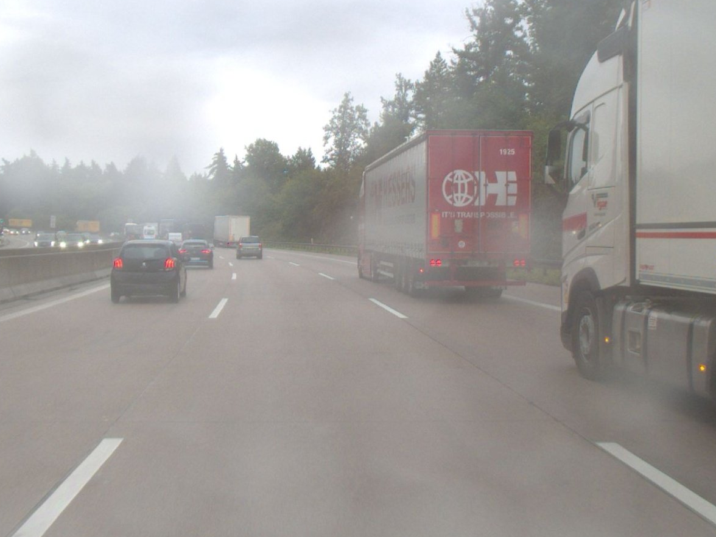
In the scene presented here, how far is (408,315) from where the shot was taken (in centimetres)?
1982

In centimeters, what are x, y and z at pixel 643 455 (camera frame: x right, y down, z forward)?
(203, 127, 713)

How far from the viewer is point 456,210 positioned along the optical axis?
2249cm

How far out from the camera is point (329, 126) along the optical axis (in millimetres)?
22354

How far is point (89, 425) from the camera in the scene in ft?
26.5

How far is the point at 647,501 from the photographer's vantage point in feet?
19.7

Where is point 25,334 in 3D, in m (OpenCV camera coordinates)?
(-5.34, 1.01, 15.64)

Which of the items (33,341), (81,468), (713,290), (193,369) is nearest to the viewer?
(81,468)

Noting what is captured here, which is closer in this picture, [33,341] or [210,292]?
[33,341]

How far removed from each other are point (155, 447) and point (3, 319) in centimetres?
1247

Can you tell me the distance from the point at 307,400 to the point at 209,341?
572cm

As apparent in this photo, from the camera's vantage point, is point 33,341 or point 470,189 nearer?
point 33,341

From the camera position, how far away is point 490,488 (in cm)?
621

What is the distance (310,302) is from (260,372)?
1081 centimetres

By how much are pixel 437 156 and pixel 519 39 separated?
3084 mm

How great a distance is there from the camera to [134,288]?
21.4 m

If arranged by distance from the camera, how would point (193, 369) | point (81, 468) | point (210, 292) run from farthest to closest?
point (210, 292), point (193, 369), point (81, 468)

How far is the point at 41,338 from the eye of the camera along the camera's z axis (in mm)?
15205

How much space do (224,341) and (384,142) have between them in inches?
346

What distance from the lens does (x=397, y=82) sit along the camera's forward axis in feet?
72.9

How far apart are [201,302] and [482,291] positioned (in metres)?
6.69

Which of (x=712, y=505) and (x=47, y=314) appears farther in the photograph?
(x=47, y=314)

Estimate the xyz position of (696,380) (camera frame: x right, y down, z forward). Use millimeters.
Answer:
(2163, 682, 6411)
